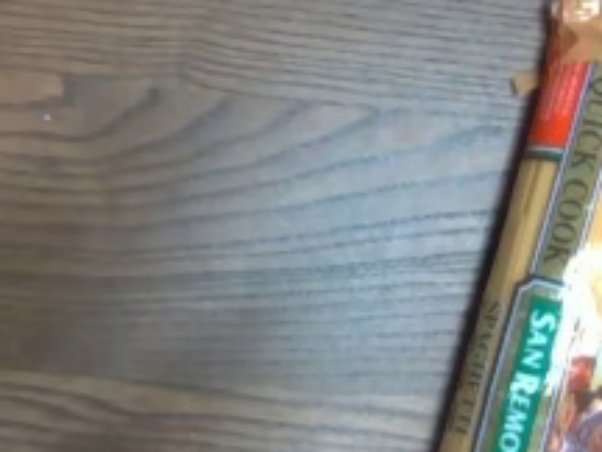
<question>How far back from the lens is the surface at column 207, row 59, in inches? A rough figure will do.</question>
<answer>around 15 in</answer>
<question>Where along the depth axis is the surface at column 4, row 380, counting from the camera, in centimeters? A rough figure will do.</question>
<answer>around 37 cm</answer>
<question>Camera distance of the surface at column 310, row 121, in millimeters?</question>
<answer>around 389 mm</answer>
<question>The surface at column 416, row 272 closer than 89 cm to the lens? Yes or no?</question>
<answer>yes</answer>
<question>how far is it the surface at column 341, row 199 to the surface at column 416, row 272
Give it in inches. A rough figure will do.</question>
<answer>around 2 in</answer>
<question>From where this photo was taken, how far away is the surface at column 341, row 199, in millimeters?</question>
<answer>around 387 mm</answer>
